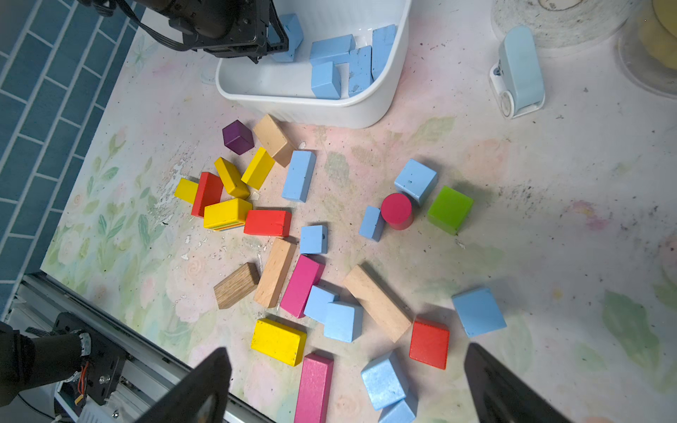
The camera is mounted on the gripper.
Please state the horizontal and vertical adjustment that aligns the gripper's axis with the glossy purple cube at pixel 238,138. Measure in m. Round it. To line the gripper up with the glossy purple cube at pixel 238,138 in its own frame, it should move 0.15 m left and 0.03 m up.
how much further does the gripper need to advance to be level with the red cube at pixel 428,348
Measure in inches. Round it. The along-axis distance from the fingertips to the red cube at pixel 428,348 works out to 3 in.
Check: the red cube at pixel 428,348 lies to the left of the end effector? No
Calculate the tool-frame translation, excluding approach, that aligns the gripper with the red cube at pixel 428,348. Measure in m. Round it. Aligning the claw with the red cube at pixel 428,348 in gripper coordinates takes 0.07 m right and 0.09 m down.
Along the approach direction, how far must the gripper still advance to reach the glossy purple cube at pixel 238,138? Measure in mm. The along-axis distance from the fingertips to the glossy purple cube at pixel 238,138 works out to 286 mm.
